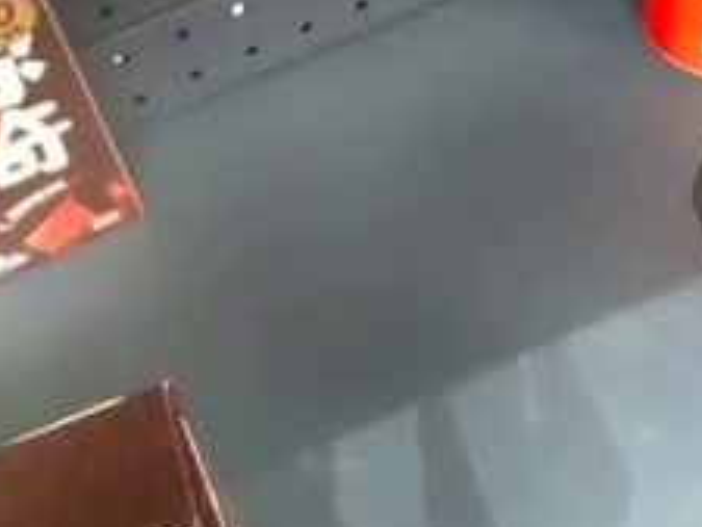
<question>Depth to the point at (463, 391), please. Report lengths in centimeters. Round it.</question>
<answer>35 cm</answer>
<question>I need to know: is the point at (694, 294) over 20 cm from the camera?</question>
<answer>yes</answer>
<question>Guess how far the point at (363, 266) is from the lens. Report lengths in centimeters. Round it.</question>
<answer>38 cm</answer>
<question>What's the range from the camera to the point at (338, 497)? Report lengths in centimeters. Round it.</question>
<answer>34 cm</answer>
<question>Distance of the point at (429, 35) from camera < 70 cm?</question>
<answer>yes</answer>
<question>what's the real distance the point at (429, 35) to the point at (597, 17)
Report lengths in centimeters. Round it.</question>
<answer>7 cm</answer>
